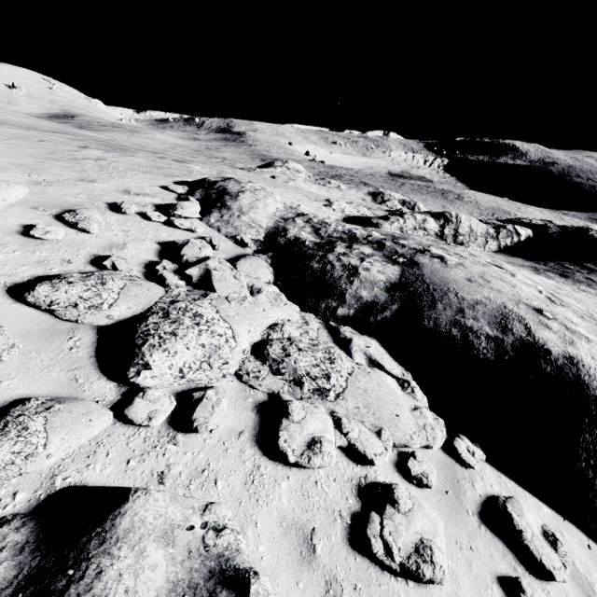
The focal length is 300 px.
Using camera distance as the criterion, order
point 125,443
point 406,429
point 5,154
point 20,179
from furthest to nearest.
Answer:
point 5,154 → point 20,179 → point 406,429 → point 125,443

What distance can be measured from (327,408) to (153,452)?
244cm

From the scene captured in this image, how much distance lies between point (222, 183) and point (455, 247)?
9185 mm

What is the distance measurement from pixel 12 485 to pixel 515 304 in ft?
29.1

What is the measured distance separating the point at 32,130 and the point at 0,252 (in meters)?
13.1

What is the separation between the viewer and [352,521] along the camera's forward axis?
139 inches

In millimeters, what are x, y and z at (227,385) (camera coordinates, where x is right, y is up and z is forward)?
(-1055, -1290, 4414)

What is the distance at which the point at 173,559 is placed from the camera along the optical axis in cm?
220

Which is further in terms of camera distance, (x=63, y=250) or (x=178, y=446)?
(x=63, y=250)

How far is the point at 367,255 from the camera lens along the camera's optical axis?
8.34 m

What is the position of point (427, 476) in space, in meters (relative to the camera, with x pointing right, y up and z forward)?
(1.90, -2.61, 4.39)

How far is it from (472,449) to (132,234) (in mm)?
8248

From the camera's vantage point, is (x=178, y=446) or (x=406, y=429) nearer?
(x=178, y=446)

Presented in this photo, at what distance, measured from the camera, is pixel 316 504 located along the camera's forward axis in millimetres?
3520

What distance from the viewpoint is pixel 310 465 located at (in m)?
3.73

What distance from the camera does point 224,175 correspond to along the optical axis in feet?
59.1

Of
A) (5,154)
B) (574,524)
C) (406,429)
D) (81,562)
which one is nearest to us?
(81,562)

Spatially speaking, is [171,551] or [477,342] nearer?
[171,551]

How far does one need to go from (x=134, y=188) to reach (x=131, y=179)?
1176mm

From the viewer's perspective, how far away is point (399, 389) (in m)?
5.72

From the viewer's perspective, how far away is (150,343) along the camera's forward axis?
4.00 m

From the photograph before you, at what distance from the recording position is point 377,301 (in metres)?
6.93

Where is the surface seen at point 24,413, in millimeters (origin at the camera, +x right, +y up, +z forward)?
(-2714, -1142, 2959)
